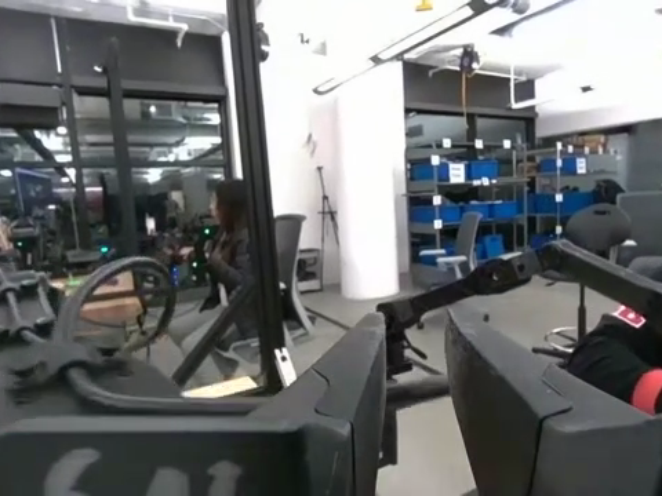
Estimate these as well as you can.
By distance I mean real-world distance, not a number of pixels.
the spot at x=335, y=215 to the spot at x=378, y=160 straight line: 0.88 m
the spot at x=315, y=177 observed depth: 5.34 m
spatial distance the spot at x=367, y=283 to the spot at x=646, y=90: 3.91 m
